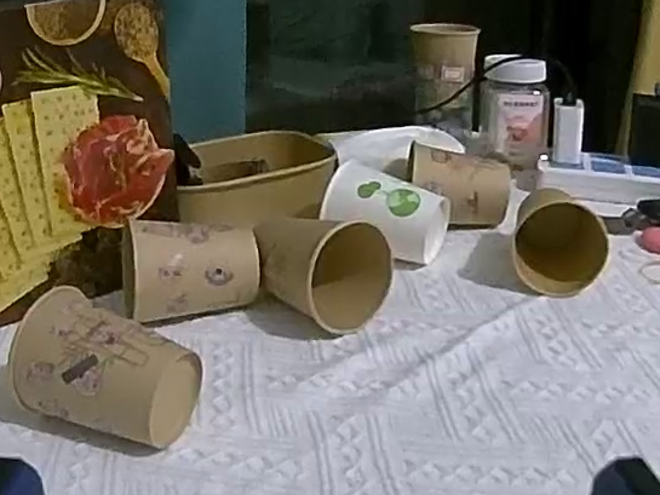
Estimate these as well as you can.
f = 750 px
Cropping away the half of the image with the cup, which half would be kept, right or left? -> right
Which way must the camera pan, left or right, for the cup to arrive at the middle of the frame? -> left
